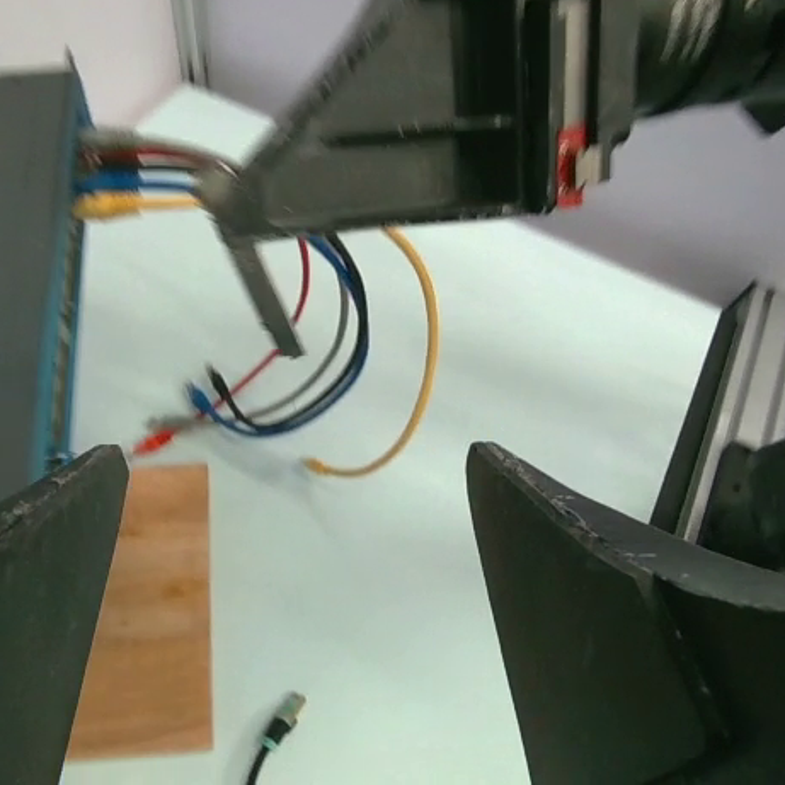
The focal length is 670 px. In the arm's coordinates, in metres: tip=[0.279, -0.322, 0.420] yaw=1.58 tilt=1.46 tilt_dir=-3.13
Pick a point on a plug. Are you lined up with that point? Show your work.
Plug: pixel (290, 707)
Spot straight below the gripper: (296, 703)
Gap right in the picture ≈ -0.004 m
Gap up in the picture ≈ -0.003 m
Picture right, in the arm's axes = (cos(yaw), sin(yaw)) = (cos(1.58), sin(1.58)) = (-0.009, 1.000)
Picture up, in the arm's axes = (-sin(yaw), cos(yaw)) = (-1.000, -0.009)
Move = gap right × picture right + gap up × picture up = -0.004 × (-0.009, 1.000) + (-0.003) × (-1.000, -0.009) = (0.003, -0.004) m
Target = tip + move = (0.279, -0.322) + (0.003, -0.004) = (0.282, -0.326) m
Distance to move = √(0.003² + (-0.004)²) = 0.005 m
Lined up (within 0.02 m)? 0.005 < 0.02, so yes
